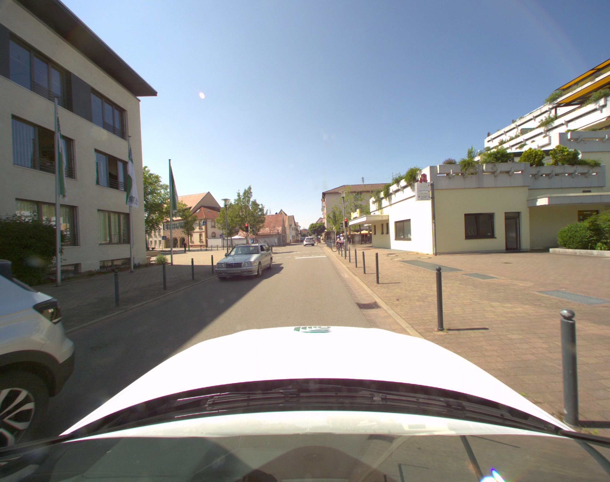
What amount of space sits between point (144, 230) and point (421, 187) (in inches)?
715

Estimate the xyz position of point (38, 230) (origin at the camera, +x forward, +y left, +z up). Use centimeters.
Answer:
(810, 960, 30)

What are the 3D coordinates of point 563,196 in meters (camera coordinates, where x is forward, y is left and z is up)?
(12.75, -14.22, 2.39)

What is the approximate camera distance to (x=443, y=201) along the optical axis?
13.7 m

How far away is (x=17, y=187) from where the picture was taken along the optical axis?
354 inches

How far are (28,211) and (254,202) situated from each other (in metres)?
18.6

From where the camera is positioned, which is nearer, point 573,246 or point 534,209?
point 573,246

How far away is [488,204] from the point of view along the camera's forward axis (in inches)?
543

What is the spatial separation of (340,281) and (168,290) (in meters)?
5.71

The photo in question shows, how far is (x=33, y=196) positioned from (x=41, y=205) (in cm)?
50

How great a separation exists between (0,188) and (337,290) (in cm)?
1287

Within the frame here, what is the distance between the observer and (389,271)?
9146mm

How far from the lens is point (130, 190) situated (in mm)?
11767

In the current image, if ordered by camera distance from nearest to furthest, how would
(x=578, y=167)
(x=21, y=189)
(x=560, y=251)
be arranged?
(x=21, y=189) < (x=560, y=251) < (x=578, y=167)

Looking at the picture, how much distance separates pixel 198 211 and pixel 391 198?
54.6 m

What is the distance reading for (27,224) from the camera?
25.9 feet

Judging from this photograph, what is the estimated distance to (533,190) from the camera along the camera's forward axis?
14.9 m

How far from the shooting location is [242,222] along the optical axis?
25.5m

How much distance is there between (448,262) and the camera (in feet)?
33.8

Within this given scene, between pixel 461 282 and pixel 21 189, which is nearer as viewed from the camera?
pixel 461 282

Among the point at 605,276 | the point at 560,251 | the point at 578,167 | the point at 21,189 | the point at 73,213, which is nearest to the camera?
the point at 605,276

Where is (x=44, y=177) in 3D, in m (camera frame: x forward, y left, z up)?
(9.93, 11.51, 2.66)
